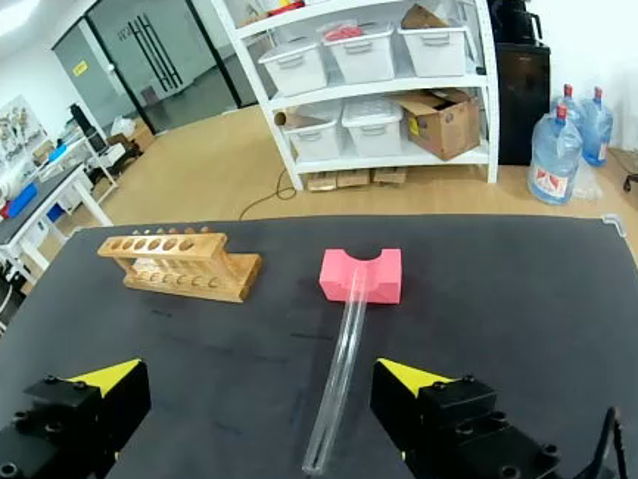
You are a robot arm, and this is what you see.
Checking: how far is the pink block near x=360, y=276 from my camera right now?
Approximately 31 cm.
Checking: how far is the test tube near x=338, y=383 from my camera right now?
Approximately 26 cm.
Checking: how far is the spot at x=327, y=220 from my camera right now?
Approximately 43 cm.
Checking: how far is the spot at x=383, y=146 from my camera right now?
Approximately 153 cm.
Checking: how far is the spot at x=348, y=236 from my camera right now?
Approximately 40 cm.
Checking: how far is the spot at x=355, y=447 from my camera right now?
Approximately 22 cm.
